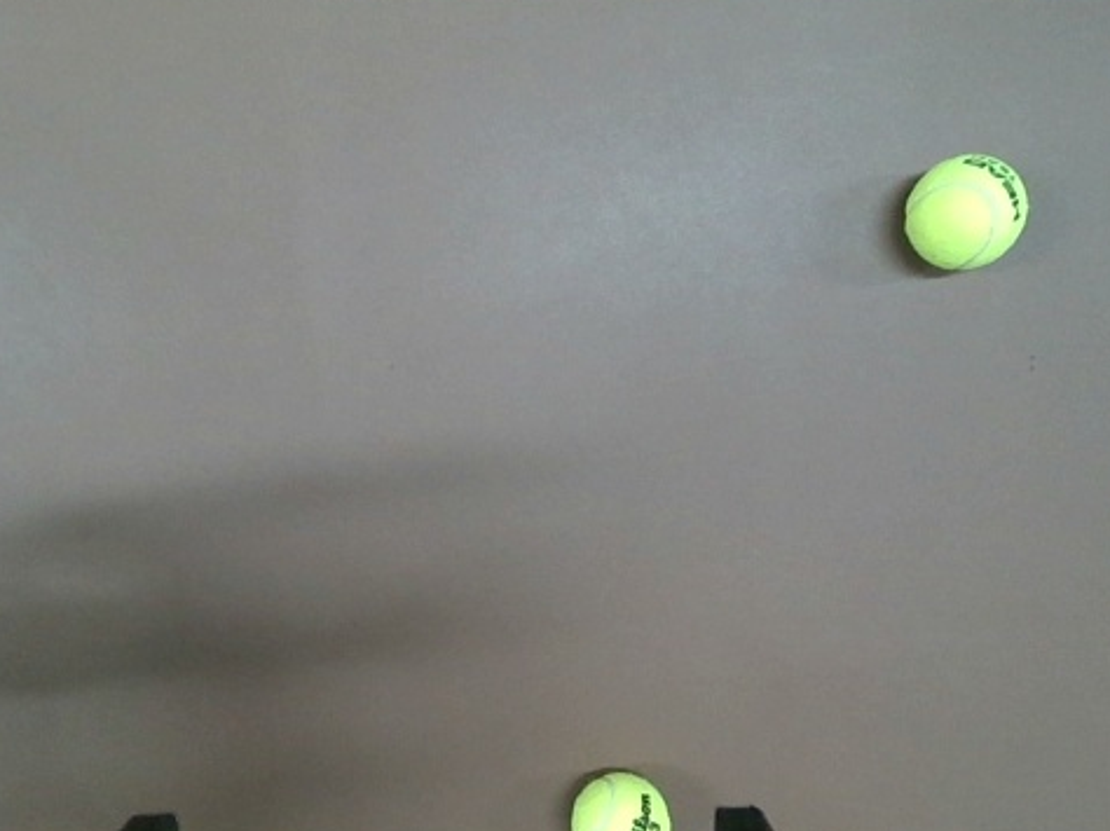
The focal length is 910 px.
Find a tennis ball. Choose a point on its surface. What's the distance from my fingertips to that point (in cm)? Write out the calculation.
Where the fingertips would meet: pixel (449, 822), depth ≈ 16.4 cm
Tennis ball: pixel (968, 207), depth ≈ 51.8 cm
Ahead = object depth − fingertip depth = 51.8 − 16.4 = 35.4 cm
Right of the fingertips ≈ 27.5 cm
Down from the fingertips ≈ -22.5 cm
Total distance = √(ahead² + right² + down²) = √(35.4² + 27.5² + (-22.5)²) = 50.2 cm
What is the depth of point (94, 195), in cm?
58.4
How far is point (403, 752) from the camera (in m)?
0.66
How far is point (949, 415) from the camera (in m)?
0.60
